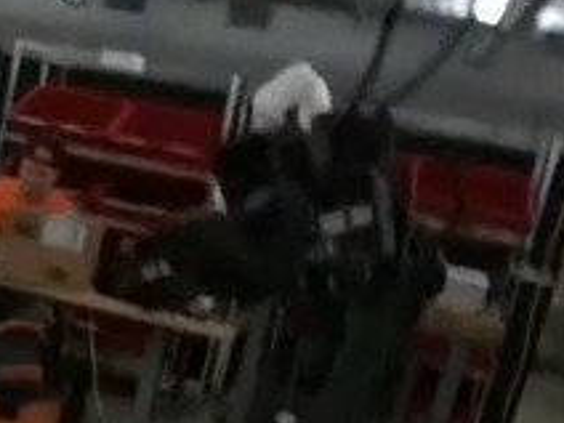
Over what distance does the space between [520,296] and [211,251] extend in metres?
3.699

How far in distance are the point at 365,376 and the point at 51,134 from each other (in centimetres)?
370.9

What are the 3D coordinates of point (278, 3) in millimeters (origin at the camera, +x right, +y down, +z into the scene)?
(-52, -1098, 4893)

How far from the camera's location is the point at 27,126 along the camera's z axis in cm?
425.6

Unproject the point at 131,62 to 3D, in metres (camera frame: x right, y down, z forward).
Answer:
(-0.836, -0.820, 4.820)

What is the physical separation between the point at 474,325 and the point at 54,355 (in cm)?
133.8

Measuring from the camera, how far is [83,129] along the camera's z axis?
4262mm

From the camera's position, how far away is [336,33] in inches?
192.77

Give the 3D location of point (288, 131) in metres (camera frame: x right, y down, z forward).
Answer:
(0.001, -0.051, 0.591)

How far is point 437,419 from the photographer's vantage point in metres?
2.817

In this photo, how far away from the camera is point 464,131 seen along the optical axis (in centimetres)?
479.7

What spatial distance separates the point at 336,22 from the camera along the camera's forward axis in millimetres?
4900

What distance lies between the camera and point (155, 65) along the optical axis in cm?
482.7

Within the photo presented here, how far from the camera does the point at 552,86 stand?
4.849 m

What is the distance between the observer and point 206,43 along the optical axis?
4859 mm
